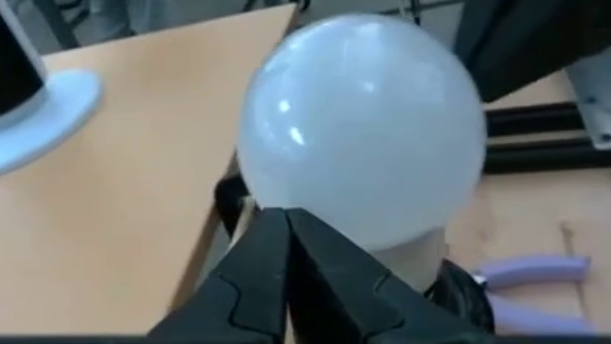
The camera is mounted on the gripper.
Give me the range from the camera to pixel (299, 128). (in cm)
I'd estimate 11.3 centimeters.
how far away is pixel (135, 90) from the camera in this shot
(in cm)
Depth: 80.5 centimeters.
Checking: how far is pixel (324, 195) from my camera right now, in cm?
Approximately 11.3 centimeters.
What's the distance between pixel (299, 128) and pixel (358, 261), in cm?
I'd say 4.1 centimeters.
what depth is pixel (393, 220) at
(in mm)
Somewhere near 115 millimeters.
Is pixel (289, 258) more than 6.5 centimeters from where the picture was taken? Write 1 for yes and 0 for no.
1
